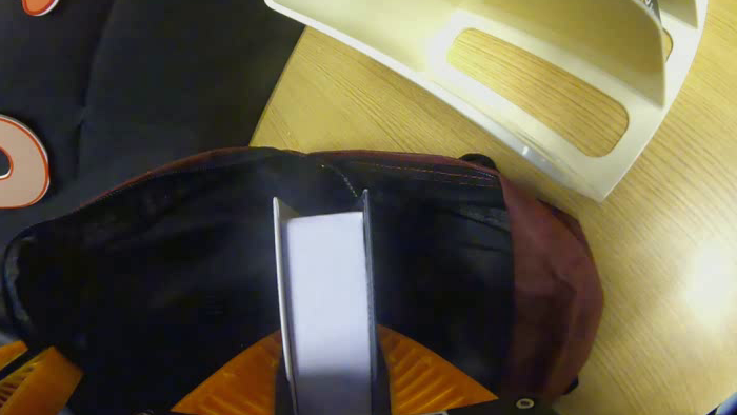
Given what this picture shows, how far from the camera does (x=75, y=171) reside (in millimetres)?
372

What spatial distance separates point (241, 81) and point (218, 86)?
0.041 m

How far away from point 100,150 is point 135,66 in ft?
0.519

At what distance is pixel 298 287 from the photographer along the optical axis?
10.6 centimetres

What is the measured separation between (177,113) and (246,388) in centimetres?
49.1

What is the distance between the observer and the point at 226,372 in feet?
0.314

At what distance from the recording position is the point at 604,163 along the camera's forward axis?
0.204 metres

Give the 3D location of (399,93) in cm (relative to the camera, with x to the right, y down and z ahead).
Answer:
(3.6, -13.8, 34.4)

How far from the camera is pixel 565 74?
219mm

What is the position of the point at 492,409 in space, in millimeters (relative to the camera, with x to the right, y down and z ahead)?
(35, 61, 71)

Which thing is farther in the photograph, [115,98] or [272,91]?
[272,91]

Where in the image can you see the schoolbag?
(549, 296)

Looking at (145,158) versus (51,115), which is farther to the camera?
(145,158)

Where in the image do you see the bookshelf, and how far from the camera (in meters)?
(485, 14), 0.260 meters

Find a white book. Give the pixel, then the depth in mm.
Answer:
[324,328], 105 mm

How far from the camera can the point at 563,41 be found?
214mm

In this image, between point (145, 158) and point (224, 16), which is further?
point (145, 158)

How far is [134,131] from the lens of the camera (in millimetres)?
406

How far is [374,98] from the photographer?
0.371 m

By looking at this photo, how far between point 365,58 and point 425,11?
135 millimetres
